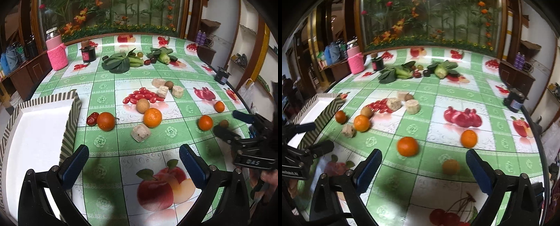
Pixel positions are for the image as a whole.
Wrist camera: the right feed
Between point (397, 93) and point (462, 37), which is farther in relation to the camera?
point (462, 37)

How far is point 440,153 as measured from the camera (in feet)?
0.54

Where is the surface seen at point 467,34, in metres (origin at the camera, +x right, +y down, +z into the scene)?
(0.511, -0.992, 0.882)

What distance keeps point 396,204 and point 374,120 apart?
0.560 feet

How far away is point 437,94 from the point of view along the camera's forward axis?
10.91 inches

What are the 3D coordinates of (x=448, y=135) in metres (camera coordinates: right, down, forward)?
(0.045, 0.029, 0.189)

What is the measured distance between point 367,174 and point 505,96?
424mm

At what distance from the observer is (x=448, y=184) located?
0.419 ft

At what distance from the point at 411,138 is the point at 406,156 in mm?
28

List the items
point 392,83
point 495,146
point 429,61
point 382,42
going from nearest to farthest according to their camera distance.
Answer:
1. point 495,146
2. point 392,83
3. point 429,61
4. point 382,42

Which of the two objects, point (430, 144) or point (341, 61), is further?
point (341, 61)

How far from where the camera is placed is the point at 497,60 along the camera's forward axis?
0.37 m

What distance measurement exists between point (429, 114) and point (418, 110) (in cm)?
2.6

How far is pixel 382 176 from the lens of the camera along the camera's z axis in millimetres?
135

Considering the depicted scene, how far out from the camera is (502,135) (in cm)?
18.4

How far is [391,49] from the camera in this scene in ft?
3.35

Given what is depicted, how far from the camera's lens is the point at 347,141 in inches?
6.87

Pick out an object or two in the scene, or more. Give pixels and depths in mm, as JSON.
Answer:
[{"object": "black can", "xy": [515, 101], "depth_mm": 217}, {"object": "small brown round fruit", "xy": [451, 166], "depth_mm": 131}]
